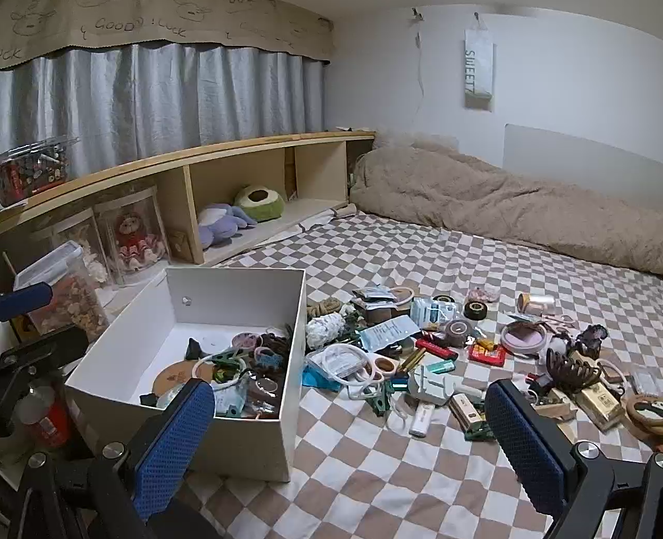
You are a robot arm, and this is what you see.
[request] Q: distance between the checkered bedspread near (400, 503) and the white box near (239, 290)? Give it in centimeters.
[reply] My estimate is 41.4 cm.
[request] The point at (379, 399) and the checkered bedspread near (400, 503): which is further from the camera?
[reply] The point at (379, 399) sits farther back.
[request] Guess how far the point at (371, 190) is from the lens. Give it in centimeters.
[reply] 117.7 cm, roughly.
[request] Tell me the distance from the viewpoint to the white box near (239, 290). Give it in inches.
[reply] Around 21.2 in.
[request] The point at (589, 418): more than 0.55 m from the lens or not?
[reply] no
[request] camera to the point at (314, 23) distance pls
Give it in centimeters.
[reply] It's 121.4 cm away.
